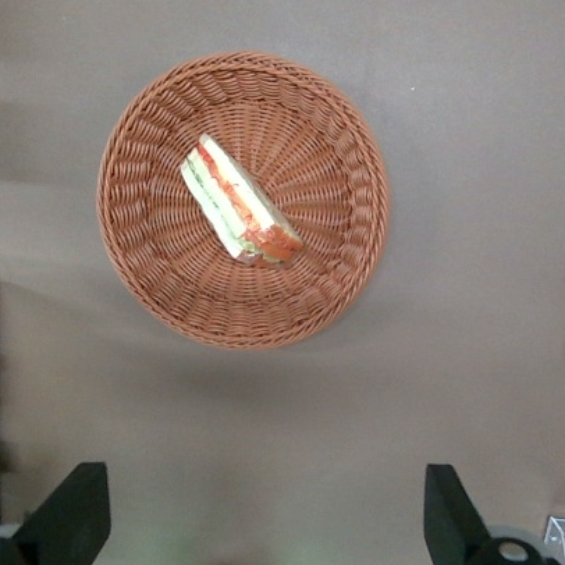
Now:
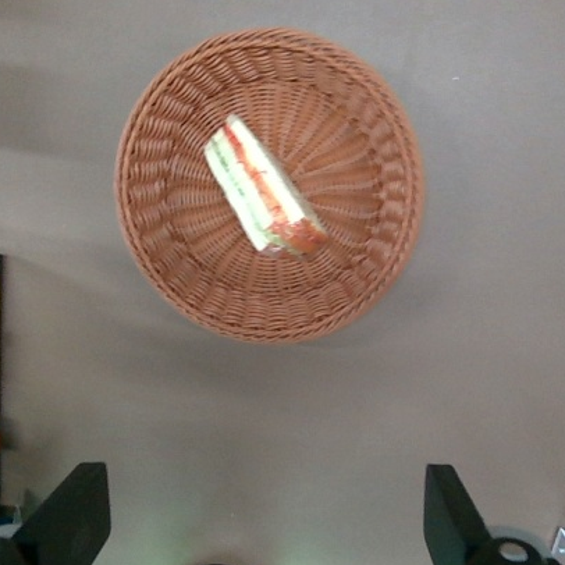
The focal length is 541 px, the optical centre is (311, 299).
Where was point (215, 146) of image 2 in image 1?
[190, 165]
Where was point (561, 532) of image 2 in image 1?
[552, 520]
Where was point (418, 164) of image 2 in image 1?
[381, 170]
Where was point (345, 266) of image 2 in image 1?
[321, 272]
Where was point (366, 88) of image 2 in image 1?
[328, 102]
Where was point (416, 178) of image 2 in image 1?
[381, 183]
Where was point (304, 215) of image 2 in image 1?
[275, 222]
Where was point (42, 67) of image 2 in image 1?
[24, 101]
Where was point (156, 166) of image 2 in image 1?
[136, 187]
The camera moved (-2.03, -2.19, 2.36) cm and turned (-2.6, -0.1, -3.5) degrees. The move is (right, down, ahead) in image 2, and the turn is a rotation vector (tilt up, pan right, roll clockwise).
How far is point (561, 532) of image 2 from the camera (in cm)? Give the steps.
In image 1: (552, 520)
Lens distortion: small
Corrected for the turn = (552, 520) rotated by (2.6, 0.1, 3.5) degrees = (536, 506)
Parallax in y = 506 - 532 = -26 px
Pixels from centre = 506 - 299 = 207 px
Depth = (focal length × move down - pixels from centre × move ahead) / parallax = (541 × (-2.19) - 207 × 2.36) / (-26) = (-1184.79 - 488.52) / (-26) = -1673.31 / (-26) = 64.4 cm
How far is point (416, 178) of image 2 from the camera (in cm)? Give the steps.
In image 1: (381, 183)
Lens distortion: small
Corrected for the turn = (381, 183) rotated by (2.6, 0.1, 3.5) degrees = (390, 162)
Parallax in x = 390 - 416 = -26 px
Pixels from centre = 390 - 311 = 79 px
Depth = (focal length × move right - pixels from centre × move ahead) / parallax = (541 × (-2.03) - 79 × 2.36) / (-26) = (-1098.23 - 186.44) / (-26) = -1284.67 / (-26) = 49.4 cm
